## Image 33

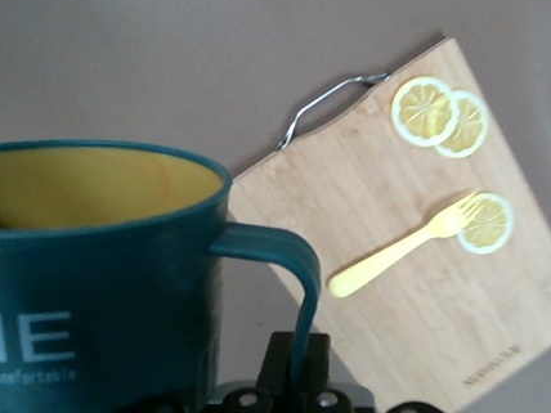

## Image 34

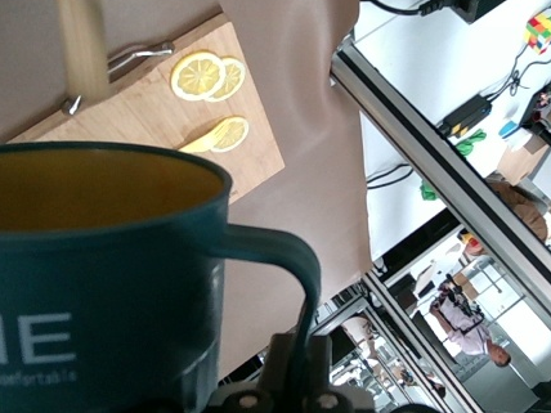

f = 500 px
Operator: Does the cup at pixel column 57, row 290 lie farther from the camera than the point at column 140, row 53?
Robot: No
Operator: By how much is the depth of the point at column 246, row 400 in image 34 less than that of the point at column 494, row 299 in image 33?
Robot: 0.35m
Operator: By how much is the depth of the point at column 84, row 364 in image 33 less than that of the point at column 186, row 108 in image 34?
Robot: 0.45m
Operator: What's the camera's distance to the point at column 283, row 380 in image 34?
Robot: 0.13m
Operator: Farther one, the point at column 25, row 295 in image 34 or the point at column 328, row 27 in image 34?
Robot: The point at column 328, row 27 in image 34
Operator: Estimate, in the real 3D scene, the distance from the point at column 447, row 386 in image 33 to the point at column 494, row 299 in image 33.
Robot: 0.10m
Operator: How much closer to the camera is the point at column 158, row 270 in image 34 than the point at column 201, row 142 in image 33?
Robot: 0.32m
